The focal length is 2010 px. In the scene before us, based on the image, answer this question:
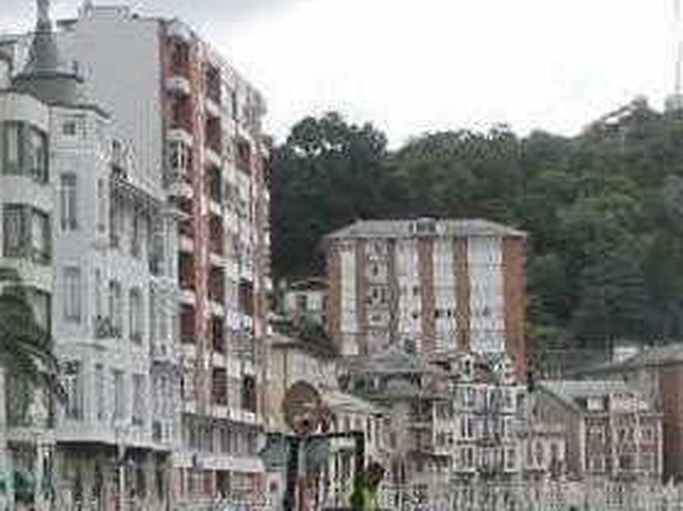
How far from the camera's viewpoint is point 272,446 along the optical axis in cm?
2076

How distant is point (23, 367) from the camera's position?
5198 centimetres

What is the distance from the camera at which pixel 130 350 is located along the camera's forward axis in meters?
77.9

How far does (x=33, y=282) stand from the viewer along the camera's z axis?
2782 inches

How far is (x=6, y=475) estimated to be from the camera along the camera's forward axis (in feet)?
222

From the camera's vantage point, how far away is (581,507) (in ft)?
211

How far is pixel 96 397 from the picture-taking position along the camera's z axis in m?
73.7

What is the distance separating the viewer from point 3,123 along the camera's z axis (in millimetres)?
70830
